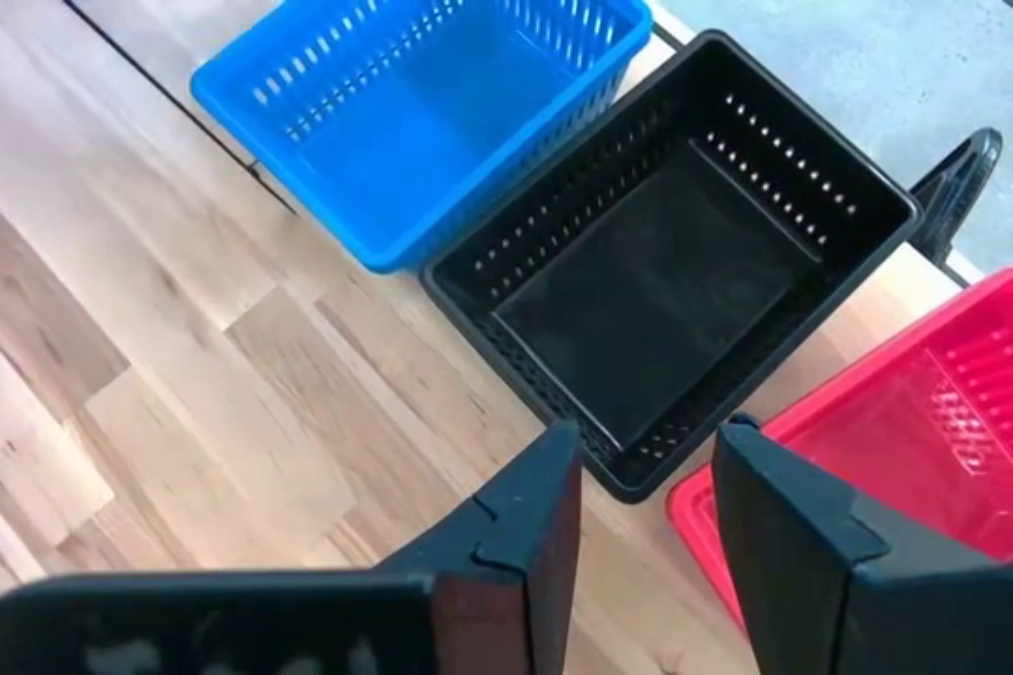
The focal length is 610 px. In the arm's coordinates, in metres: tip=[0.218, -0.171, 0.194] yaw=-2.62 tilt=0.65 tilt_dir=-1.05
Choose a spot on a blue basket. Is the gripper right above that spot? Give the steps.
Blue basket: at (396, 102)
Where the gripper would land: (621, 480)
Error right in the image ≈ -0.114 m
Error up in the image ≈ 0.197 m
Image right, in the arm's axes = (cos(yaw), sin(yaw)) = (cos(-2.62), sin(-2.62)) = (-0.867, -0.498)
Image up, in the arm's axes = (-sin(yaw), cos(yaw)) = (0.498, -0.867)
Move = error right × image right + error up × image up = -0.114 × (-0.867, -0.498) + 0.197 × (0.498, -0.867) = (0.197, -0.114) m
Target = tip + move = (0.218, -0.171) + (0.197, -0.114) = (0.415, -0.285) m
Distance to move = √(0.197² + (-0.114)²) = 0.228 m
Lined up (within 0.02 m)? 0.228 ≥ 0.02, so no
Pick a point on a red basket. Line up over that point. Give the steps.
Red basket: at (980, 424)
Where the gripper would land: (621, 480)
Error right in the image ≈ 0.173 m
Error up in the image ≈ 0.031 m
Image right, in the arm's axes = (cos(yaw), sin(yaw)) = (cos(-2.62), sin(-2.62)) = (-0.867, -0.498)
Image up, in the arm's axes = (-sin(yaw), cos(yaw)) = (0.498, -0.867)
Move = error right × image right + error up × image up = 0.173 × (-0.867, -0.498) + 0.031 × (0.498, -0.867) = (-0.135, -0.113) m
Target = tip + move = (0.218, -0.171) + (-0.135, -0.113) = (0.083, -0.284) m
Distance to move = √((-0.135)² + (-0.113)²) = 0.176 m
Lined up before the move (within 0.02 m)? 0.176 ≥ 0.02, so no
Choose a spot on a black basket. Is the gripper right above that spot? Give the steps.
Black basket: at (687, 237)
Where the gripper would land: (621, 480)
Error right in the image ≈ 0.037 m
Error up in the image ≈ 0.124 m
Image right, in the arm's axes = (cos(yaw), sin(yaw)) = (cos(-2.62), sin(-2.62)) = (-0.867, -0.498)
Image up, in the arm's axes = (-sin(yaw), cos(yaw)) = (0.498, -0.867)
Move = error right × image right + error up × image up = 0.037 × (-0.867, -0.498) + 0.124 × (0.498, -0.867) = (0.030, -0.126) m
Target = tip + move = (0.218, -0.171) + (0.030, -0.126) = (0.248, -0.297) m
Distance to move = √(0.030² + (-0.126)²) = 0.130 m
Lined up (within 0.02 m)? 0.130 ≥ 0.02, so no
